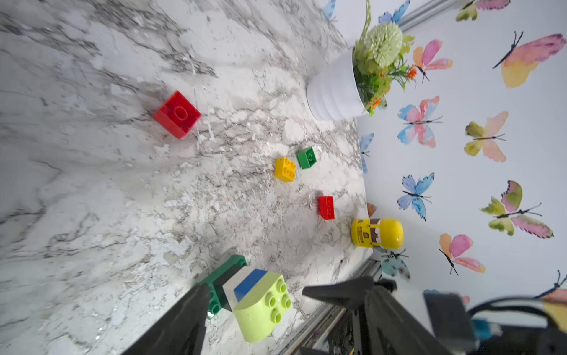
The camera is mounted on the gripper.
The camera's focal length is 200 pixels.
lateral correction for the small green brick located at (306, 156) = right
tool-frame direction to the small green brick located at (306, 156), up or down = down
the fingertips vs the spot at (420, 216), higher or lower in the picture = lower
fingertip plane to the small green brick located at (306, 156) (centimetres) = 30
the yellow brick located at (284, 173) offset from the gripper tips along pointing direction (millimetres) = 240
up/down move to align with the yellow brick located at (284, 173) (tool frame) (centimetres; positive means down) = 5
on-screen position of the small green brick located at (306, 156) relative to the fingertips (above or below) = above
